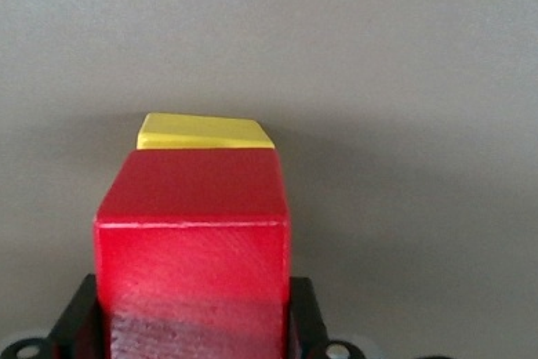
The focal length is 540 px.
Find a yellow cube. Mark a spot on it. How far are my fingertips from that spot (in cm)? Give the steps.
Where the fingertips would meet: at (196, 305), depth ≈ 16.4 cm
Yellow cube: at (204, 133), depth ≈ 20.8 cm
Forward = object depth - fingertip depth = 20.8 - 16.4 = 4.4 cm
Right of the fingertips ≈ 0.0 cm
Down from the fingertips ≈ -5.0 cm
Total distance = sqrt(forward^2 + right^2 + down^2) = sqrt(4.4^2 + 0.0^2 + (-5.0)^2) = 6.7 cm
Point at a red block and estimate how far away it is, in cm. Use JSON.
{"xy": [191, 278], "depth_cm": 13.7}
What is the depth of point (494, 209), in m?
0.257
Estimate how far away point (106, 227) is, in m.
0.135
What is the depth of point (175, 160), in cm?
17.3
